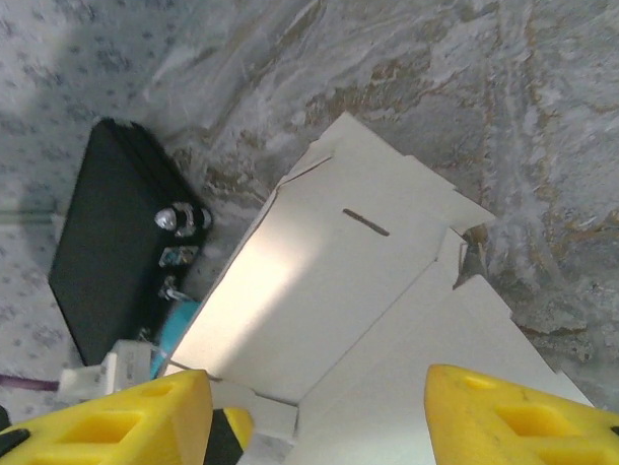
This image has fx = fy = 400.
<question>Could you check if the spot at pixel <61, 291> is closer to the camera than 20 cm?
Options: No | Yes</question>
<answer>No</answer>
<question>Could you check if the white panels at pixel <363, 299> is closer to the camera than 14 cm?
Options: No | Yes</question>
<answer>No</answer>
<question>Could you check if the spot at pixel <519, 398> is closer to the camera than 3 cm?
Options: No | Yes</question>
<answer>No</answer>
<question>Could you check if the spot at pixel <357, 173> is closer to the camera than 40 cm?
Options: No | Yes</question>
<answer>Yes</answer>
